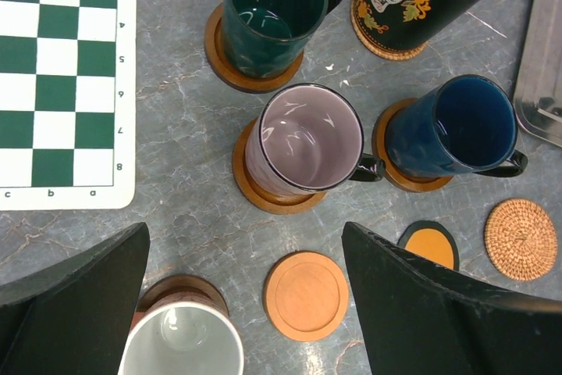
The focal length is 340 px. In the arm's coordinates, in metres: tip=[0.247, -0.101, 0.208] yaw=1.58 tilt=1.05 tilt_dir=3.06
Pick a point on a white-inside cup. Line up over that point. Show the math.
White-inside cup: pixel (183, 340)
Spot straight below the gripper: (215, 238)
Offset right in the image ≈ -0.029 m
Offset up in the image ≈ -0.094 m
Image right, in the arm's axes = (cos(yaw), sin(yaw)) = (cos(1.58), sin(1.58)) = (-0.009, 1.000)
Image up, in the arm's axes = (-sin(yaw), cos(yaw)) = (-1.000, -0.009)
Move = offset right × image right + offset up × image up = -0.029 × (-0.009, 1.000) + (-0.094) × (-1.000, -0.009) = (0.094, -0.028) m
Target = tip + move = (0.247, -0.101) + (0.094, -0.028) = (0.341, -0.129) m
Distance to move = √(0.094² + (-0.028)²) = 0.098 m
Lined up to begin with (within 0.02 m)? 0.098 ≥ 0.02, so no
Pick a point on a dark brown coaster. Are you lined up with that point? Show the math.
Dark brown coaster: pixel (245, 83)
Spot straight below the gripper: (215, 238)
Offset right in the image ≈ 0.027 m
Offset up in the image ≈ 0.160 m
Image right, in the arm's axes = (cos(yaw), sin(yaw)) = (cos(1.58), sin(1.58)) = (-0.009, 1.000)
Image up, in the arm's axes = (-sin(yaw), cos(yaw)) = (-1.000, -0.009)
Move = offset right × image right + offset up × image up = 0.027 × (-0.009, 1.000) + 0.160 × (-1.000, -0.009) = (-0.160, 0.026) m
Target = tip + move = (0.247, -0.101) + (-0.160, 0.026) = (0.087, -0.075) m
Distance to move = √((-0.160)² + 0.026²) = 0.162 m
Lined up (within 0.02 m)? 0.162 ≥ 0.02, so no
